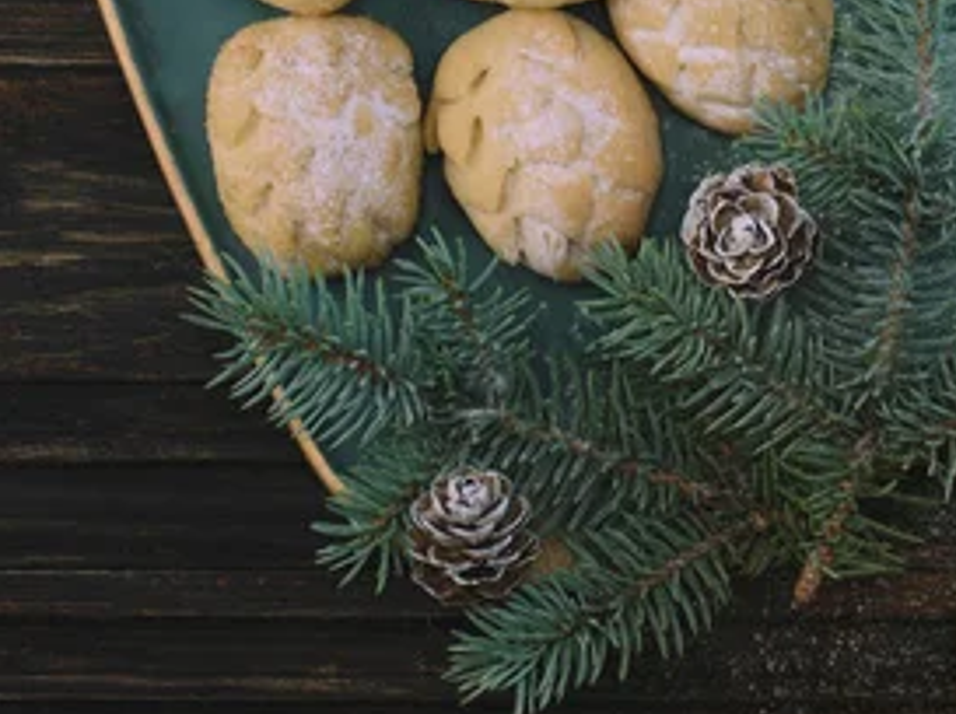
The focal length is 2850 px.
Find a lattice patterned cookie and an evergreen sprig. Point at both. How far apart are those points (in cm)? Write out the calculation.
Lattice patterned cookie: at (544, 138), depth ~ 67.4 cm
Evergreen sprig: at (733, 376), depth ~ 65.1 cm
Gap across the image ~ 7.1 cm
Depth gap = 67.4 - 65.1 = 2.3 cm
Straight-line distance = sqrt(gap across the image**2 + depth gap**2) = sqrt(7.1**2 + 2.3**2) = 7.5 cm
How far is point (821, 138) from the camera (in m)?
0.653
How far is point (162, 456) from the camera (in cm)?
70.5
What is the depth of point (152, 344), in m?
0.706
